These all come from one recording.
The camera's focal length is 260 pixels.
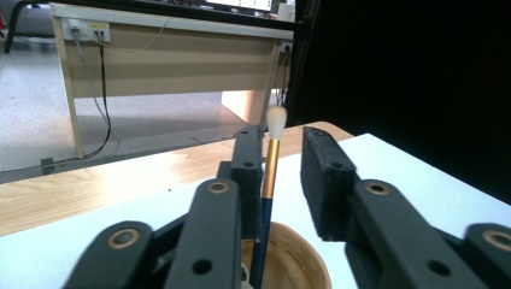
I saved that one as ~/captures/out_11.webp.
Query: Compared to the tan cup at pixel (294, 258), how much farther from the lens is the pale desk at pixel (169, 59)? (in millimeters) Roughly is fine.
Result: 1222 mm
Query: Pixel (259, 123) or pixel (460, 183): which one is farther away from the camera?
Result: pixel (259, 123)
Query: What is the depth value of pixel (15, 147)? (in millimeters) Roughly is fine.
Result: 1381 mm
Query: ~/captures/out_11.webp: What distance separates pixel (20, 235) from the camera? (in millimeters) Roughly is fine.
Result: 204 mm
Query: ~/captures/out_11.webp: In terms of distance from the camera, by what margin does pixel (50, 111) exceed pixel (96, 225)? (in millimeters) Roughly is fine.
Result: 1537 mm
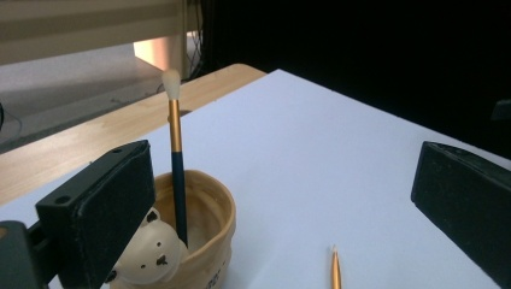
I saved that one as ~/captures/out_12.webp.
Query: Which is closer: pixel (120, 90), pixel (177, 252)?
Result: pixel (177, 252)
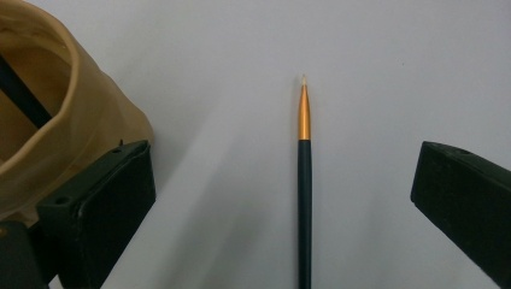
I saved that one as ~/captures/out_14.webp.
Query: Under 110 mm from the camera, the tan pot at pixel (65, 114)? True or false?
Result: true
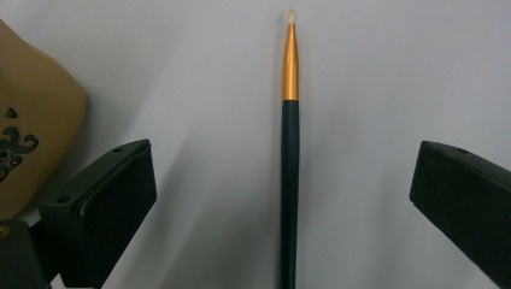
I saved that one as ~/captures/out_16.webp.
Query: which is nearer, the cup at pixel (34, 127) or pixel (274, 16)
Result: the cup at pixel (34, 127)
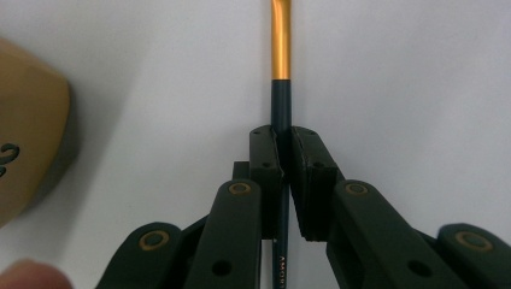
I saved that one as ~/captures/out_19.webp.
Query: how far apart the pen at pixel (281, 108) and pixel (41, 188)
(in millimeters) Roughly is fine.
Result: 108 mm
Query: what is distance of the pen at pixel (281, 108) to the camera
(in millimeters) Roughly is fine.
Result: 94 mm
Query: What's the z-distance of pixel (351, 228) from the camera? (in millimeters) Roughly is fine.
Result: 61 mm
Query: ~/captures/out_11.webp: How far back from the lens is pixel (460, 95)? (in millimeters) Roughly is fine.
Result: 866 mm
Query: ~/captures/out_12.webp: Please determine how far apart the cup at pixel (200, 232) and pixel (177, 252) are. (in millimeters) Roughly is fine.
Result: 93 mm
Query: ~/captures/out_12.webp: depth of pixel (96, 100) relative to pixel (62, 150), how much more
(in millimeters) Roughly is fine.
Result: 1258 mm
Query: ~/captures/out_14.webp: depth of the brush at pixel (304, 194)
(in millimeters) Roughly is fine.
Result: 148 mm
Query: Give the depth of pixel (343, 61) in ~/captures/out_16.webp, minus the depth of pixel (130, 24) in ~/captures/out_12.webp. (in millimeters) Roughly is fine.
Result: -1308 mm
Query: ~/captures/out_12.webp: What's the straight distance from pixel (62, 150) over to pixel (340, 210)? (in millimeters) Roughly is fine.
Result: 334 mm
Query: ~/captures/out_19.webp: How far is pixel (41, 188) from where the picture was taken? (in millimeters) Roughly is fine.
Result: 112 mm
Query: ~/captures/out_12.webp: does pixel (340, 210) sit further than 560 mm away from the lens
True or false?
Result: false
